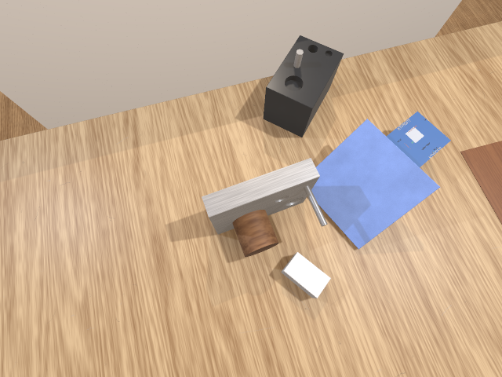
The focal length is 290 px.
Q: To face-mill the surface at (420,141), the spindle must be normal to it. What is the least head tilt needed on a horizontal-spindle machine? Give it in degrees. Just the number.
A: 90
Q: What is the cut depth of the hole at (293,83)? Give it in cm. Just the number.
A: 1
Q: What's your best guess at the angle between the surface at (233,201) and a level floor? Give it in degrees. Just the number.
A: 0
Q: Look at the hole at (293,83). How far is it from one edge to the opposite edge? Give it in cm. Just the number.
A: 3
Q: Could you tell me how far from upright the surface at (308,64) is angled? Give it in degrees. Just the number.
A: 90
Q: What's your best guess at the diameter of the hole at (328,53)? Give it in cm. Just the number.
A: 1
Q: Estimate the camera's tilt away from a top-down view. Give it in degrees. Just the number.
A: 20
